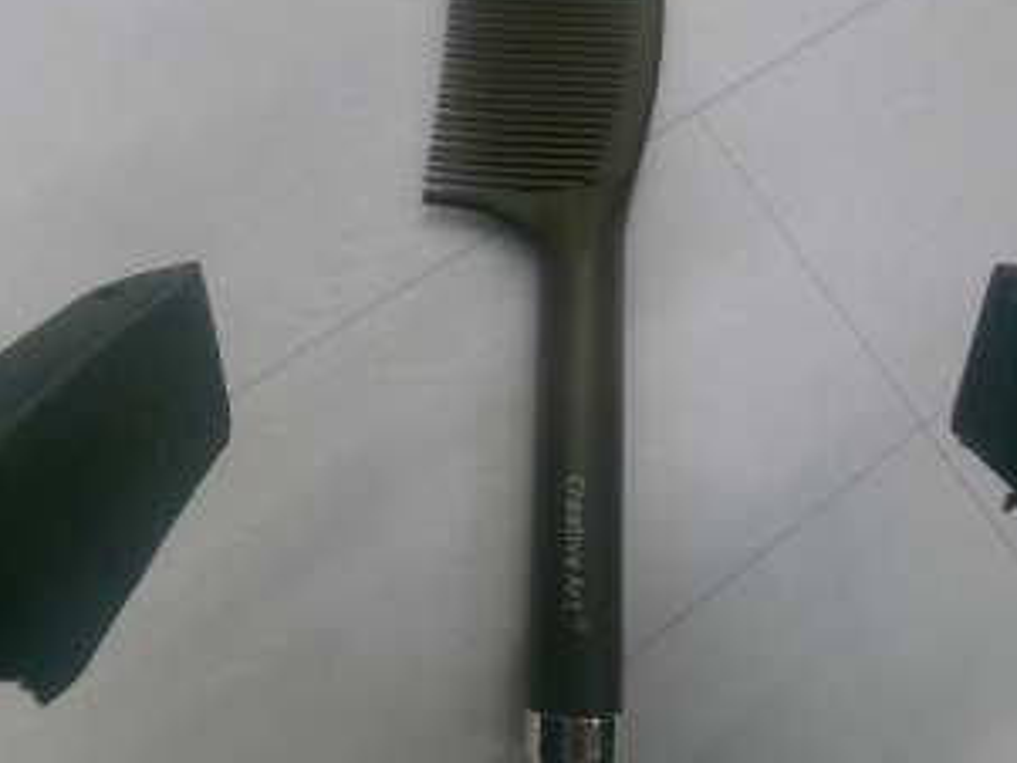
(1) Report the longest visible dimension of the brush handle. I need it in m. Leave out the unit.
Solution: 0.094
(2) Edge to edge, how wide is the brush handle in m? Leave out the unit.
Solution: 0.017
(3) What distance separates the brush handle from the camera in m? Leave out the unit.
Solution: 0.142
